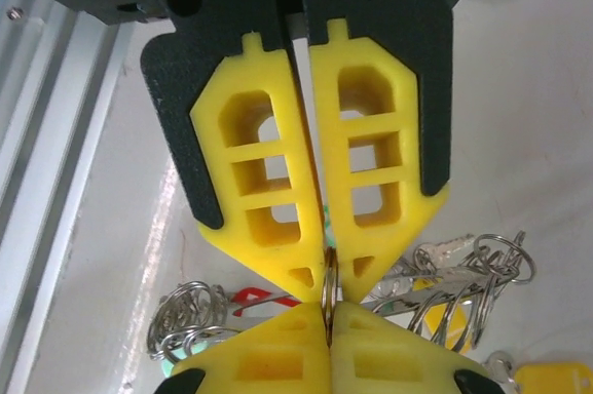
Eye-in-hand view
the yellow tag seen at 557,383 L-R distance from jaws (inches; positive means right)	5.1
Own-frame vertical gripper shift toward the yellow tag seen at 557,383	down
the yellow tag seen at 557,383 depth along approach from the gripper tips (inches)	3.2
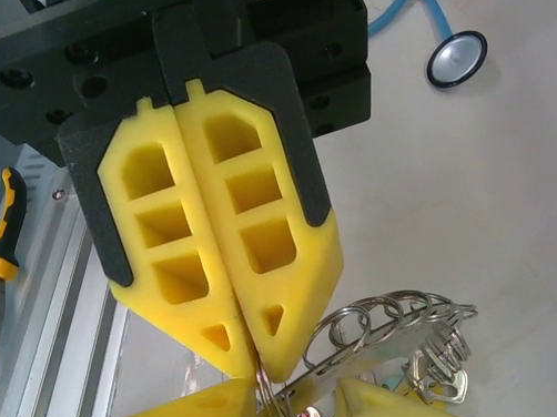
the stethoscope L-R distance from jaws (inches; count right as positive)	4.8
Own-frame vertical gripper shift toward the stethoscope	up
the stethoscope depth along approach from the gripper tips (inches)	11.1
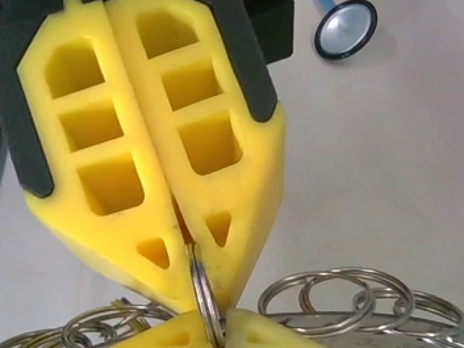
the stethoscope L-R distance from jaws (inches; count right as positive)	3.3
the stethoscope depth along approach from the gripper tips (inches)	10.8
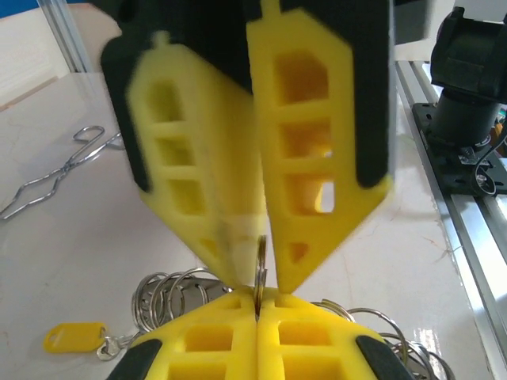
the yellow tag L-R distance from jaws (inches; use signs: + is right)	-5.1
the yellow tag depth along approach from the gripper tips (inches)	3.5
